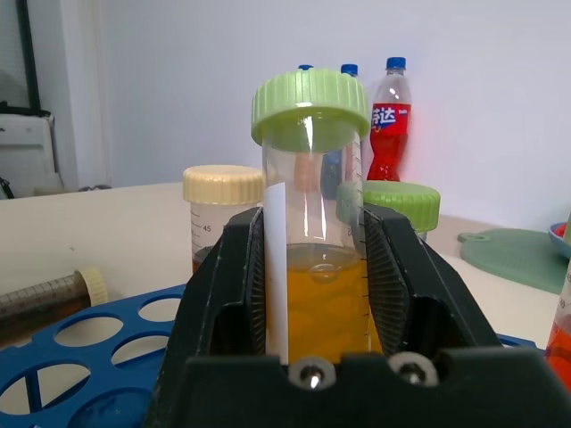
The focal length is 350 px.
(1) Check whether the distance from the camera to the surface at (391, 147) is below 50 cm.
(A) Yes
(B) No
Solution: B
(2) Is the surface at (397, 65) in excess of 90 cm from the lens?
(A) No
(B) Yes
Solution: A
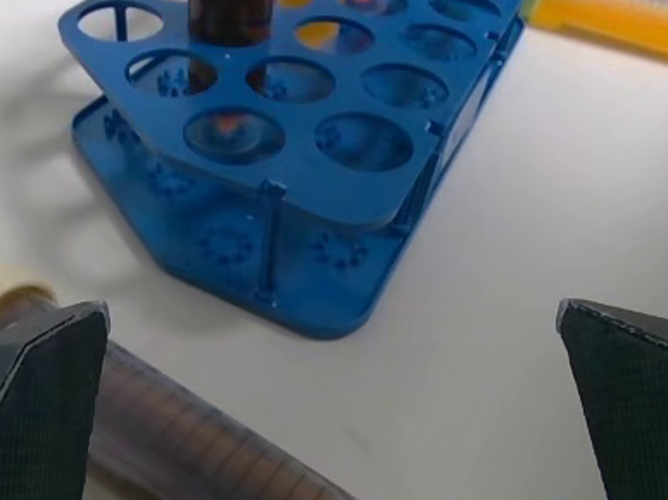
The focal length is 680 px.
(3) Check whether the distance from the camera to the surface at (64, 259) is below 10 cm.
(A) No
(B) Yes
Solution: A
(4) Is the surface at (111, 57) in excess of 30 cm from the lens?
(A) No
(B) Yes
Solution: A
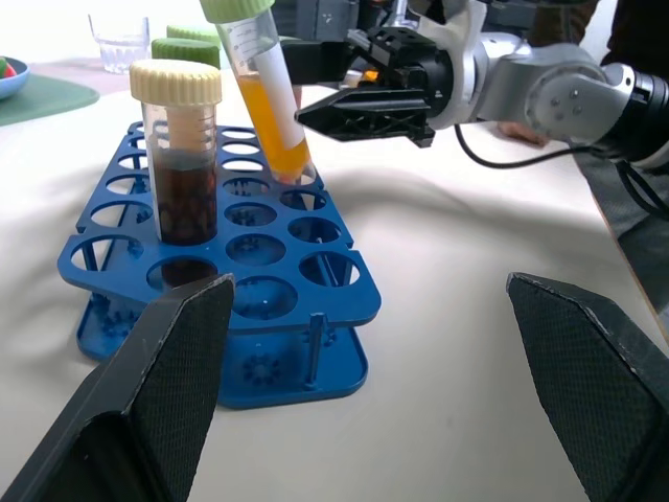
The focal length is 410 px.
(5) Check whether the distance from the camera to the surface at (316, 432) is below 10 cm.
(A) No
(B) Yes
Solution: A
(6) Is the surface at (609, 159) in excess of 81 cm from the lens?
(A) Yes
(B) No
Solution: B
